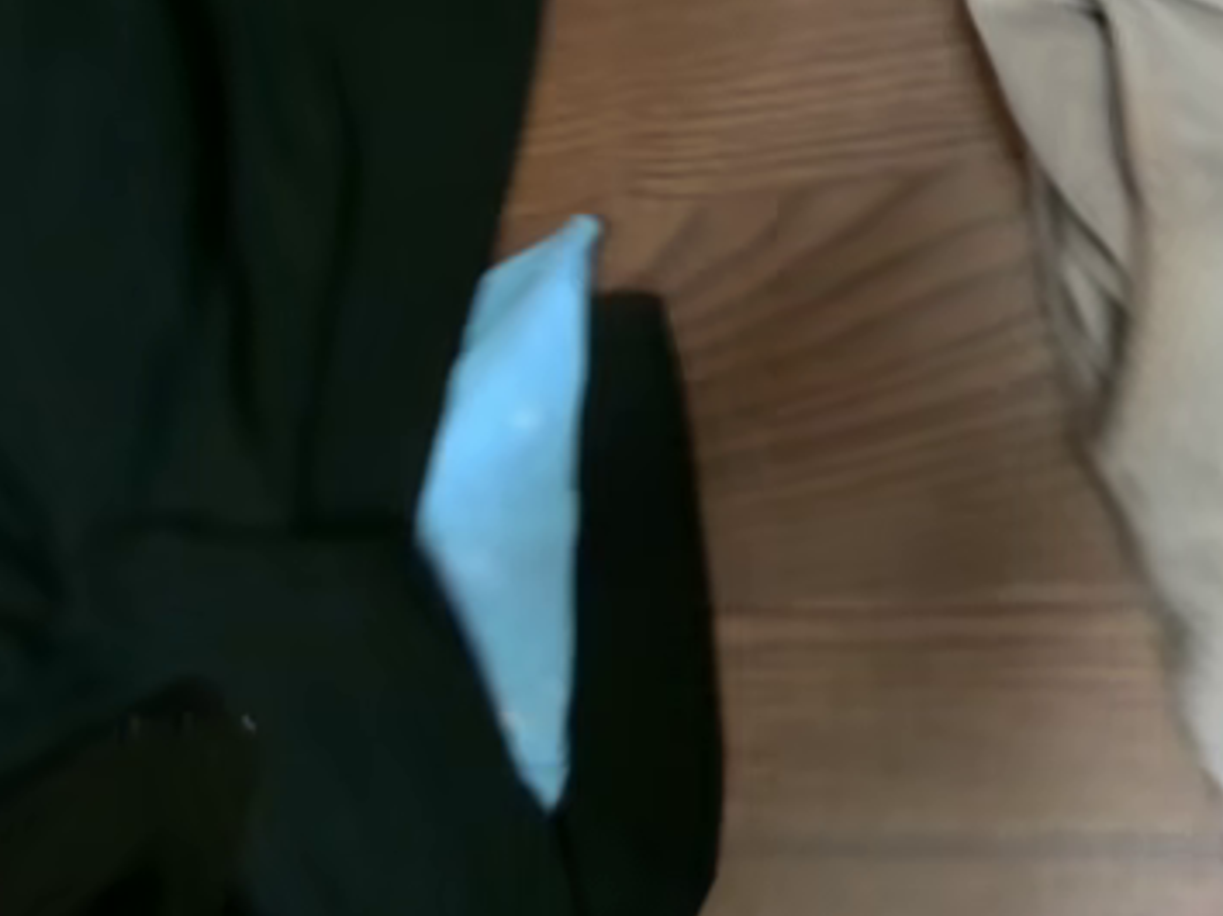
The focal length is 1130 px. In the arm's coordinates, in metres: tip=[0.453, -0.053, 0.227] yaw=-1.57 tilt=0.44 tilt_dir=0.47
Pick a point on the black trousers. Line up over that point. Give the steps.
Black trousers: at (60, 395)
Where the gripper would land: (947, 412)
Offset right in the image ≈ -0.274 m
Offset up in the image ≈ -0.002 m
Image right, in the arm's axes = (cos(yaw), sin(yaw)) = (cos(-1.57), sin(-1.57)) = (0.001, -1.000)
Image up, in the arm's axes = (-sin(yaw), cos(yaw)) = (1.000, 0.001)
Move = offset right × image right + offset up × image up = -0.274 × (0.001, -1.000) + (-0.002) × (1.000, 0.001) = (-0.002, 0.274) m
Goal = tip + move = (0.453, -0.053) + (-0.002, 0.274) = (0.451, 0.221) m
Distance to move = √((-0.002)² + 0.274²) = 0.274 m
Lined up already (within 0.02 m)? 0.274 ≥ 0.02, so no
